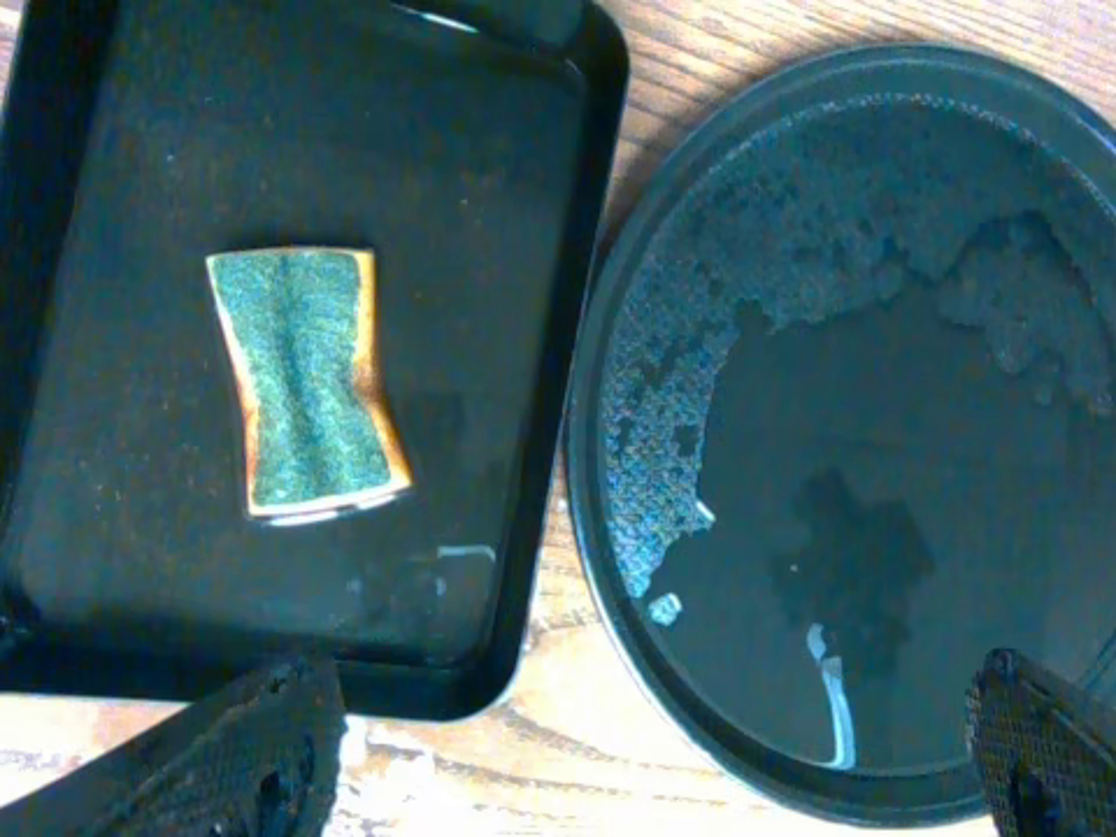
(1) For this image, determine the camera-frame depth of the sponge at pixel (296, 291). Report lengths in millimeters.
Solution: 260 millimeters
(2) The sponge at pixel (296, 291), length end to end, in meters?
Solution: 0.094 meters
